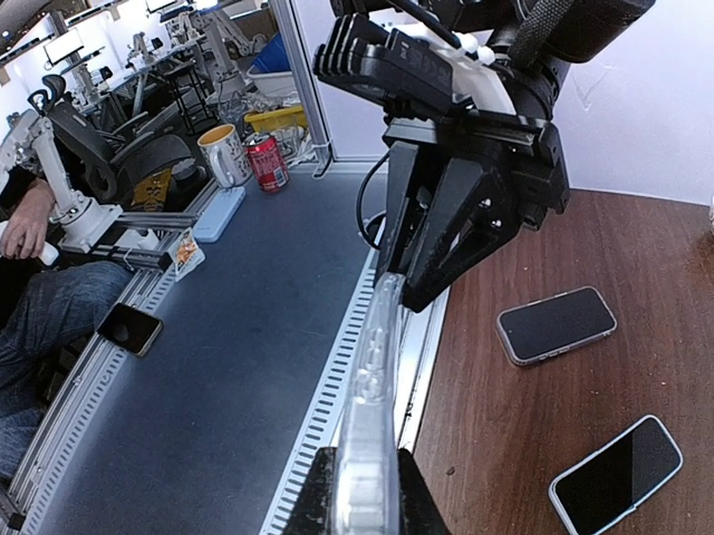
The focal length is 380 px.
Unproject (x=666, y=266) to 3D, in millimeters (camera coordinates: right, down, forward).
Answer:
(453, 3, 440)

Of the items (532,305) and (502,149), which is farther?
(532,305)

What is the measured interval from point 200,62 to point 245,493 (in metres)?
3.954

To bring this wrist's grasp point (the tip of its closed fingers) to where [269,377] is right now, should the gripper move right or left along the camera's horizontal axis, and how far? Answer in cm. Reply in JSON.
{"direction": "left", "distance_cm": 11.8}

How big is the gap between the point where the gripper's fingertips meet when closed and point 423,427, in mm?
315

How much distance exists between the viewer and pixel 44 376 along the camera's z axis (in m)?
0.722

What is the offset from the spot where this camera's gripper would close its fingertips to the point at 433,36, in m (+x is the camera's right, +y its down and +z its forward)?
(0.024, -0.138, 0.028)

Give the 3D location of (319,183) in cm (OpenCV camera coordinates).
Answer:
(-8.3, -15.9, 72.8)

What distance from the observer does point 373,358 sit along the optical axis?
90 millimetres

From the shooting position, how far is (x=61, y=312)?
25.66 inches

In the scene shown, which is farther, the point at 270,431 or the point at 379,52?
the point at 270,431

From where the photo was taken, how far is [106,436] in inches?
16.49

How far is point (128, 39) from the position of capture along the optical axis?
9.108 ft

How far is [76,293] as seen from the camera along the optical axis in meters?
0.635

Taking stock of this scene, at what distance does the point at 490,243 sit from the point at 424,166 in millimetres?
53

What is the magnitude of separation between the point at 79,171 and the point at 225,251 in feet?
5.451

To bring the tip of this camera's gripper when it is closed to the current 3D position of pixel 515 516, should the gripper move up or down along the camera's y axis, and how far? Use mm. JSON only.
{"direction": "down", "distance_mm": 189}

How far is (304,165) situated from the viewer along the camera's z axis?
2.590 ft

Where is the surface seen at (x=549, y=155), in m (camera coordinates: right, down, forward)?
(0.084, -0.049, 0.152)

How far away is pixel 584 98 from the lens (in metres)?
0.509

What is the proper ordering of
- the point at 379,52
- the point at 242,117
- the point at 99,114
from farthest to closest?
1. the point at 99,114
2. the point at 242,117
3. the point at 379,52

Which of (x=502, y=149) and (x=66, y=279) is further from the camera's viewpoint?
(x=66, y=279)

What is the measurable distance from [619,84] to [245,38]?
1068 millimetres

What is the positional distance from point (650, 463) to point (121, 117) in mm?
3795

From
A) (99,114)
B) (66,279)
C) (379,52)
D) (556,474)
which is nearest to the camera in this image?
(379,52)

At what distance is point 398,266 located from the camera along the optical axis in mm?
185

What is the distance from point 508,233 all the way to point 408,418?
0.269 metres
